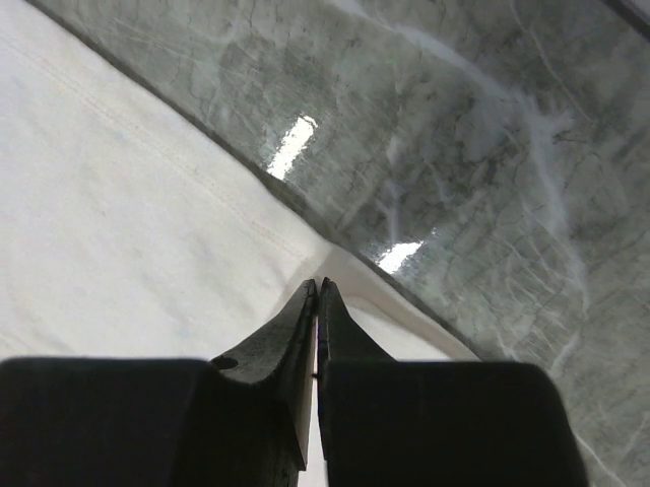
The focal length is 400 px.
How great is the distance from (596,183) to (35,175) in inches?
8.82

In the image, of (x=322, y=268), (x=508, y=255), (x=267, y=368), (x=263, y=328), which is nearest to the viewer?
(x=267, y=368)

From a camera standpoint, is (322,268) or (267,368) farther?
(322,268)

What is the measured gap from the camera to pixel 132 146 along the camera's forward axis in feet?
0.52

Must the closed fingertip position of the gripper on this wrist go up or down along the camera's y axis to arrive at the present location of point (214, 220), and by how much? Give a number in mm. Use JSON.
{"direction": "up", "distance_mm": 27}

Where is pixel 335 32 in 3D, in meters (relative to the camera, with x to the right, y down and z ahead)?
(0.001, -0.065, 0.123)

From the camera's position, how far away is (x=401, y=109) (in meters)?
0.13

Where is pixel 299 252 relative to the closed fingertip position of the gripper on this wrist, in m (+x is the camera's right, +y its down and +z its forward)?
(-0.009, -0.014, 0.017)

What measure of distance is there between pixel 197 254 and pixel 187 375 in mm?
153

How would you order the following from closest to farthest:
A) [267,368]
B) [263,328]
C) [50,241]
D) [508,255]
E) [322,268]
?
[267,368] → [263,328] → [508,255] → [322,268] → [50,241]

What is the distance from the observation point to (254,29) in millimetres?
128

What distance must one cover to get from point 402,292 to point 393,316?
1.3cm

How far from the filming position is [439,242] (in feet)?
0.49

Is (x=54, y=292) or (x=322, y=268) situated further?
(x=54, y=292)

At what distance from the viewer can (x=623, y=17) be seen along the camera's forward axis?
0.348 feet

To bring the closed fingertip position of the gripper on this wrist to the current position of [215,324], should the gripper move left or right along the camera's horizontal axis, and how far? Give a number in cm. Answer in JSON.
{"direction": "left", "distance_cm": 5.3}

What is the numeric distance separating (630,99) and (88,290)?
0.24 meters

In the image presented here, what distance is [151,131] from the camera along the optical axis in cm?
15.3

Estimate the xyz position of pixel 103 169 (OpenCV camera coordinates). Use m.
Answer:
(-0.097, -0.030, 0.167)

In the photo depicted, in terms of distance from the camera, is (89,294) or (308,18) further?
(89,294)

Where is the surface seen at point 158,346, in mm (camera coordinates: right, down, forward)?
(-95, 57, 216)

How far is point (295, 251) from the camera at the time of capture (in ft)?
0.54

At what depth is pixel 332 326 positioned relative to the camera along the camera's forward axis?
9.8 cm

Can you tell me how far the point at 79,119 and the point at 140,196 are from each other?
3.7cm

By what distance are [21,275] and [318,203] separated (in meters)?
0.18

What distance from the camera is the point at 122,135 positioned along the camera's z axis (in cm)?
15.6

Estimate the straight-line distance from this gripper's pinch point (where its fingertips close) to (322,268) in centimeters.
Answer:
2.0
